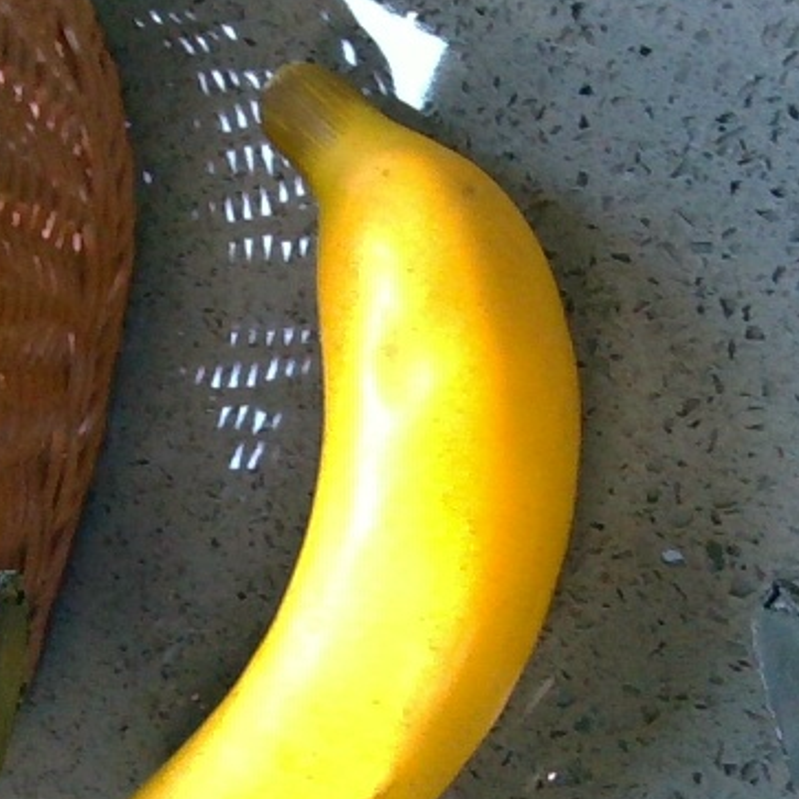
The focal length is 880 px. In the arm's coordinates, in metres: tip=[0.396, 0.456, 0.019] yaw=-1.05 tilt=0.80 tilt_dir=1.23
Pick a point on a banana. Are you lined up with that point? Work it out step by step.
Banana: at (386, 670)
Spot straight below the gripper: (473, 579)
Offset right in the picture ~ -0.013 m
Offset up in the picture ~ -0.014 m
Picture right, in the arm's axes = (cos(yaw), sin(yaw)) = (cos(-1.05), sin(-1.05)) = (0.498, -0.867)
Picture up, in the arm's axes = (-sin(yaw), cos(yaw)) = (0.867, 0.498)
Move = offset right * picture right + offset up * picture up = -0.013 * (0.498, -0.867) + (-0.014) * (0.867, 0.498) = (-0.019, 0.004) m
Goal = tip + move = (0.396, 0.456) + (-0.019, 0.004) = (0.377, 0.460) m
Length of the move = sqrt((-0.019)**2 + 0.004**2) = 0.019 m
Lined up (within 0.02 m)? 0.019 < 0.02, so yes
